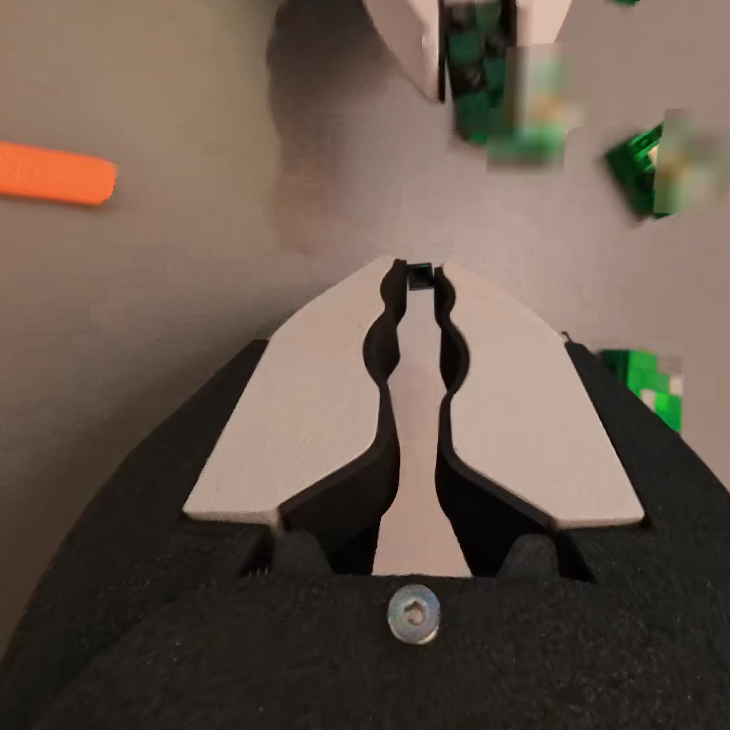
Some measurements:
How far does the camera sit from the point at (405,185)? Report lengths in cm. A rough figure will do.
About 18 cm.
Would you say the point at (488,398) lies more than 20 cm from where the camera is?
Nope.
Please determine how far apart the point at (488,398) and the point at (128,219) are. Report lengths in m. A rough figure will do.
About 0.14 m.
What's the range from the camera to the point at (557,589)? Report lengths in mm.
About 53 mm.
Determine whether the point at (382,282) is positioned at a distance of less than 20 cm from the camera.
Yep.
